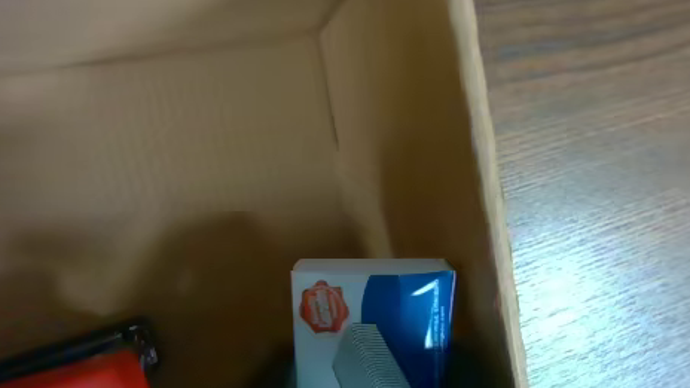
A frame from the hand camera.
camera-to-point (652, 28) distance - 20.3 cm
farther from lens, point (318, 98) or point (424, 107) - point (318, 98)
straight-line distance point (329, 333) to point (318, 98) - 10.9 cm
point (536, 67) z-depth - 19.2 cm
point (417, 158) distance to camera - 11.1 cm
